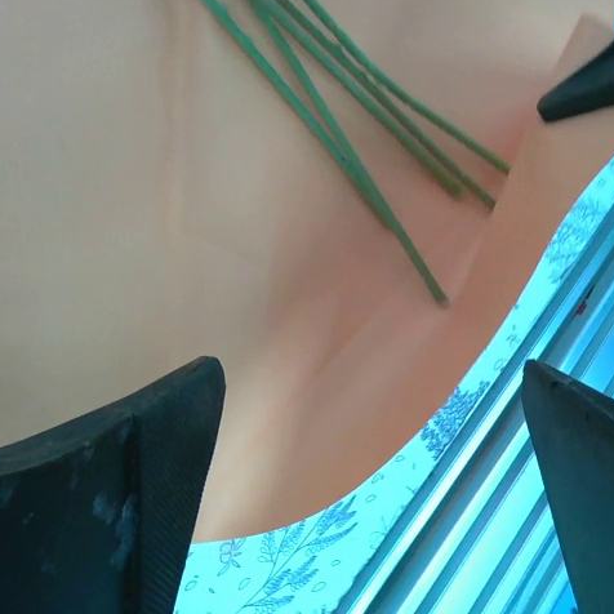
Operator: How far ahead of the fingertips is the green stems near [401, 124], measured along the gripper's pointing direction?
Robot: 173 millimetres.
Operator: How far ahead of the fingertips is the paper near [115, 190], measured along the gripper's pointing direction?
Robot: 95 millimetres.
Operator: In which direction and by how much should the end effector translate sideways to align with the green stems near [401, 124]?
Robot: 16 millimetres right.
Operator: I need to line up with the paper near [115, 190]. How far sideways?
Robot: 111 millimetres left.
